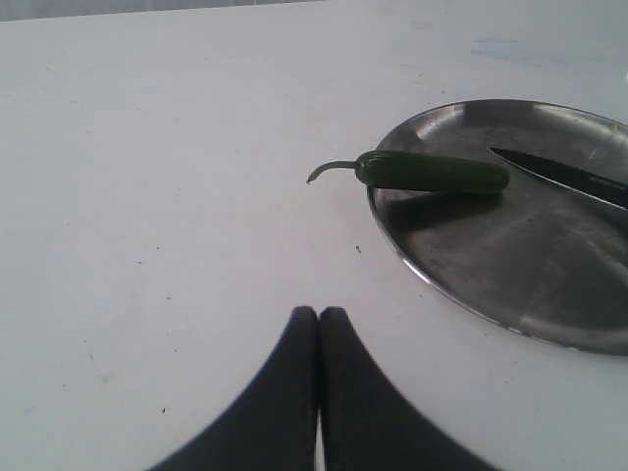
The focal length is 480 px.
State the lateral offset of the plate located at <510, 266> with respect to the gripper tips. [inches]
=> Right by 5 inches.
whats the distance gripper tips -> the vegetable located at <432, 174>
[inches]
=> 9 inches.
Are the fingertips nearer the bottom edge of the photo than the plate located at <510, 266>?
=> Yes.
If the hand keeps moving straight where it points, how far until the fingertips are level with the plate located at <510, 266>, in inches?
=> 6 inches.
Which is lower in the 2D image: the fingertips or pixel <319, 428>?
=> Pixel <319, 428>.
